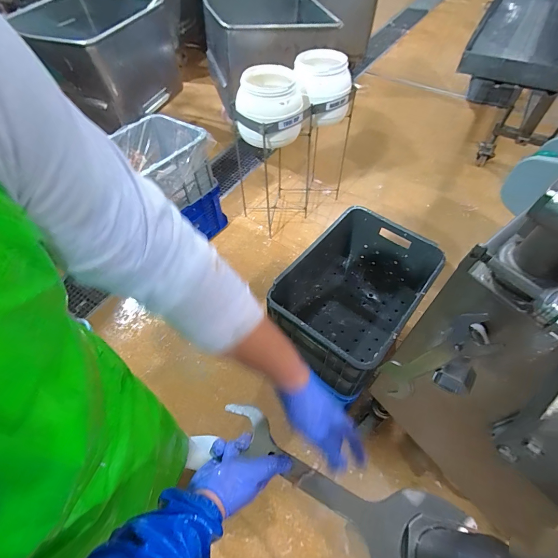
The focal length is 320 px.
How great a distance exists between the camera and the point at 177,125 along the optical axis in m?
1.444

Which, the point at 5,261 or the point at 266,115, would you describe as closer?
the point at 5,261

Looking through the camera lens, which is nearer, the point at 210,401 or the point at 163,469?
the point at 163,469

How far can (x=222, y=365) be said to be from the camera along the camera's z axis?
4.231 ft

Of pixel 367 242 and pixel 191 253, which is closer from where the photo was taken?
pixel 191 253

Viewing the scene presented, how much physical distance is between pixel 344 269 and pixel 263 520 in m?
0.908

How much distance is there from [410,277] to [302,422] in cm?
91.4

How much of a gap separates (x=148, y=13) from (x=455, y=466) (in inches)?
97.58

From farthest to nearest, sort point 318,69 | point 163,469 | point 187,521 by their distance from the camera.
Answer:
point 318,69
point 163,469
point 187,521

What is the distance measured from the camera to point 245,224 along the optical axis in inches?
68.24

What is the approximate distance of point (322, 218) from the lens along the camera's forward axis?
5.901ft

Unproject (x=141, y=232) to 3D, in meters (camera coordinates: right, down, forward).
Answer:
(-0.126, -0.043, 0.293)

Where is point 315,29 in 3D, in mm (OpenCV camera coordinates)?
(192, -1327, 1707)

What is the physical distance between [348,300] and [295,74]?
930 mm

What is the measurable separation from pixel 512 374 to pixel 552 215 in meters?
0.343

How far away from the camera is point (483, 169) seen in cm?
209.2

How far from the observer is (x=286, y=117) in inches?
48.29

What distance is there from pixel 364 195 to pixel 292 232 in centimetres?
52.8

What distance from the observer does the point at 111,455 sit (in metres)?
0.520

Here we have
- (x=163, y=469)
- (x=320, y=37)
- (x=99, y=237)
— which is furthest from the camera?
(x=320, y=37)

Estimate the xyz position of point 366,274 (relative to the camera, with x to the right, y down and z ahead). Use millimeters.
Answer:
(348, -20, 1276)

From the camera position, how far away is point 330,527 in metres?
1.005

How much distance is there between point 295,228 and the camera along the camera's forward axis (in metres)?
1.743
